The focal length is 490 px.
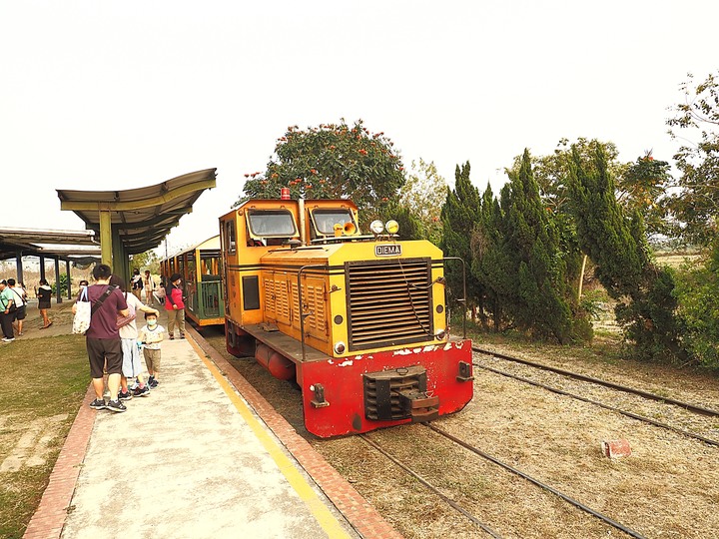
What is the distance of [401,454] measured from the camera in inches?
205

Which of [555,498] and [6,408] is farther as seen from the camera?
[6,408]

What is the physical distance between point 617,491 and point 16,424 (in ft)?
21.4

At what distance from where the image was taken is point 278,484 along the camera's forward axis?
4.00 m

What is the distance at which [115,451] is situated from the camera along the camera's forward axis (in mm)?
4758

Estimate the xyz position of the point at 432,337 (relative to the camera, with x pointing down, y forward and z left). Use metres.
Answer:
(0.81, 5.86, -0.87)

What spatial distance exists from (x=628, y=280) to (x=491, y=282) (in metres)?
3.36

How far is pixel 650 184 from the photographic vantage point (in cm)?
1234

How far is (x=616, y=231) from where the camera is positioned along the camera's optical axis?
941cm

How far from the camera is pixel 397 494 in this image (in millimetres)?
4312

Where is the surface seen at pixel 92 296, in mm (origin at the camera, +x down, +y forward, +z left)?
(329, 5902, 3200)

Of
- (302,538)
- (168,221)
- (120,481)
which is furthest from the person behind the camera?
(168,221)

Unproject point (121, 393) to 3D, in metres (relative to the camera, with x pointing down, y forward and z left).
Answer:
(1.68, 6.66, 3.22)

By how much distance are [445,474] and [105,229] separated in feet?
30.0

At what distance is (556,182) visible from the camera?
58.5 ft

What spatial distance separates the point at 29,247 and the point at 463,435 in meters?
20.5

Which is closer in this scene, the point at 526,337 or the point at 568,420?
the point at 568,420

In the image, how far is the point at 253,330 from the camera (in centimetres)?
743

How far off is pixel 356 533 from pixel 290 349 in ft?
9.38

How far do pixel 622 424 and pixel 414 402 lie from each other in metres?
2.79

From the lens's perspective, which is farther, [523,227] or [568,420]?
[523,227]

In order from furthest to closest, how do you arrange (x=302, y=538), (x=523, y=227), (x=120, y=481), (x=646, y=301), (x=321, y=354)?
(x=523, y=227) > (x=646, y=301) > (x=321, y=354) > (x=120, y=481) > (x=302, y=538)

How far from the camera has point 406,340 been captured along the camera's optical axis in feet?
18.8
